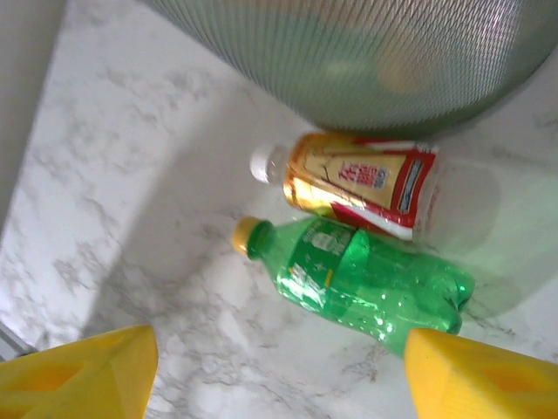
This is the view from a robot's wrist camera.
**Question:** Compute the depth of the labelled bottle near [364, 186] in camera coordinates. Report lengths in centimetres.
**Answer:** Depth: 20.1 cm.

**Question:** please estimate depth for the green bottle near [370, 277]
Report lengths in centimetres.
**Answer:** Close to 19.7 cm.

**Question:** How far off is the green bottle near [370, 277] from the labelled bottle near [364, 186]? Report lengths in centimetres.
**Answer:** Just about 5.3 cm.

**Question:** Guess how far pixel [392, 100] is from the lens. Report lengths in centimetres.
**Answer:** That's 17.9 cm.

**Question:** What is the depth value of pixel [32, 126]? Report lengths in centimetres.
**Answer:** 54.4 cm.

